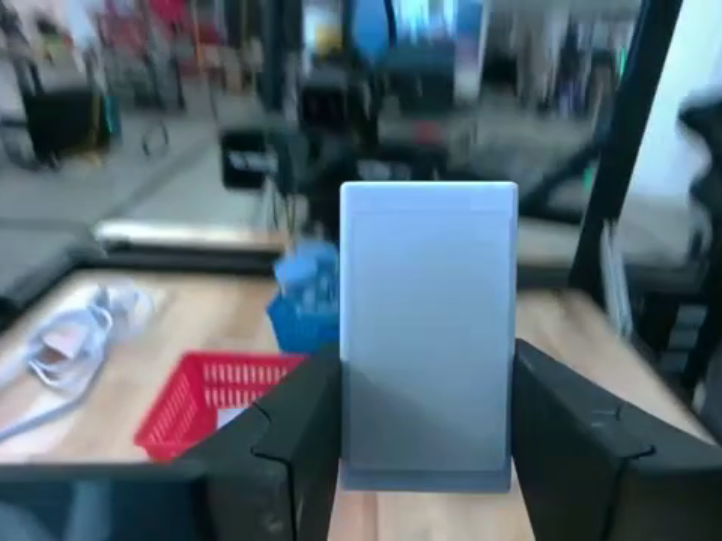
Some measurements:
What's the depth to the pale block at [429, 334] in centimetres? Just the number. 9.0
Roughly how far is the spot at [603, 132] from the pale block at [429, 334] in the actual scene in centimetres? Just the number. 61.0
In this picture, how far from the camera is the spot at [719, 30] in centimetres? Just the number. 270.3
